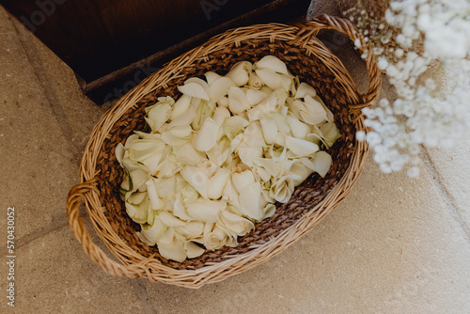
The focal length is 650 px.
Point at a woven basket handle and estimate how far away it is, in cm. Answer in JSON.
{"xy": [86, 238], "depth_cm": 67.3}
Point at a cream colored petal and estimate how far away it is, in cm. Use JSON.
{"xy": [251, 201], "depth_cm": 75.8}
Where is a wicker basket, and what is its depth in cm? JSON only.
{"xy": [287, 215], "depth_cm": 78.1}
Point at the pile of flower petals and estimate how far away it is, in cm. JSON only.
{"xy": [223, 157], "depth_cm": 77.1}
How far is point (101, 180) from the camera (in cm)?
74.9
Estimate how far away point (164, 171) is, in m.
0.769
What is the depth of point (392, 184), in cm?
85.7
